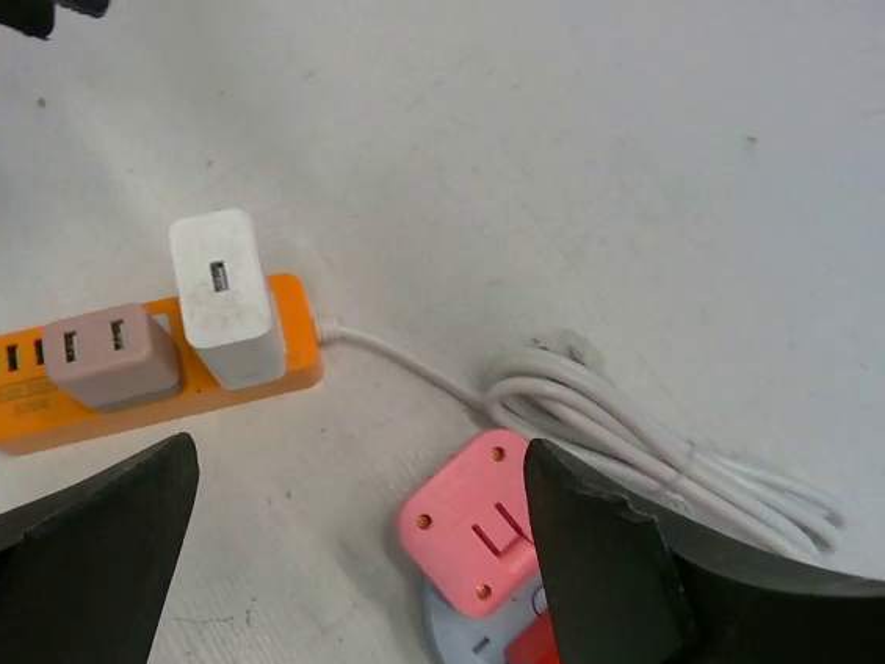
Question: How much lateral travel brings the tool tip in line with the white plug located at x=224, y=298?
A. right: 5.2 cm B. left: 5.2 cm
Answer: B.

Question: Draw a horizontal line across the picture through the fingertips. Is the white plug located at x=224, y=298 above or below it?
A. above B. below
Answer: A.

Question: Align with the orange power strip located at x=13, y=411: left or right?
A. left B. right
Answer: A.

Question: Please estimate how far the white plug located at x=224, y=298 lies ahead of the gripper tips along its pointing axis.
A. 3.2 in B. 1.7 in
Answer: A.

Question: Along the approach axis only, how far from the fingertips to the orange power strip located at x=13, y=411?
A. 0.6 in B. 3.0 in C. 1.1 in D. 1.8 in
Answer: B.

